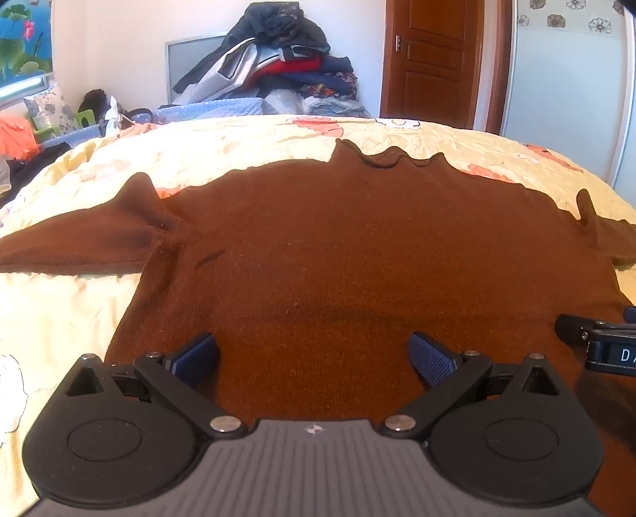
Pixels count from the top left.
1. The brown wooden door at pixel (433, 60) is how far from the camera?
73.4 inches
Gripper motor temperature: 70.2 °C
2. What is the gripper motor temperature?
70.2 °C
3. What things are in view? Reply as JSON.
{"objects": ["sweater", "bed", "bedspread", "pile of clothes", "door", "wall picture", "patterned cushion", "gripper"]}
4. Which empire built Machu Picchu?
Machu Picchu was built by the Inca Empire.
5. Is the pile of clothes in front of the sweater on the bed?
No, the pile of clothes is behind the bed, in the background.
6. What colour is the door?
The door is brown.
